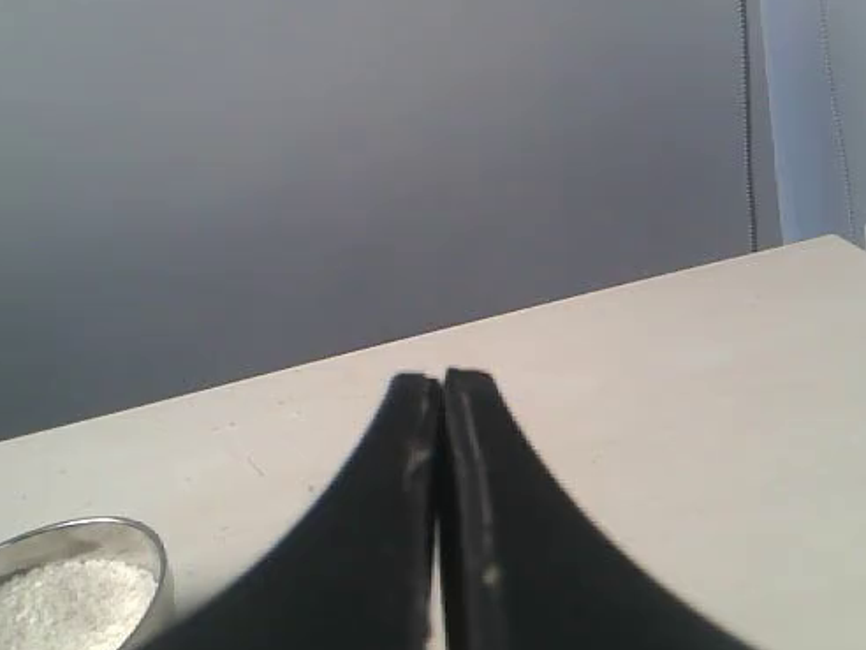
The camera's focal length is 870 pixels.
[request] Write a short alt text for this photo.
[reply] Robot gripper above a pale tabletop
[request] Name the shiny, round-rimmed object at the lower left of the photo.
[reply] A metal bowl
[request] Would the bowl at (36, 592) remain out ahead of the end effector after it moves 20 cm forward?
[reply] yes
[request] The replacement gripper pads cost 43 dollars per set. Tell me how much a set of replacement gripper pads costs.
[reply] A set of replacement gripper pads costs 43 dollars.
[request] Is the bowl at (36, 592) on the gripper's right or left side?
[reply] The bowl at (36, 592)? left.
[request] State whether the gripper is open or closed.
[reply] The gripper is closed, or very nearly so.
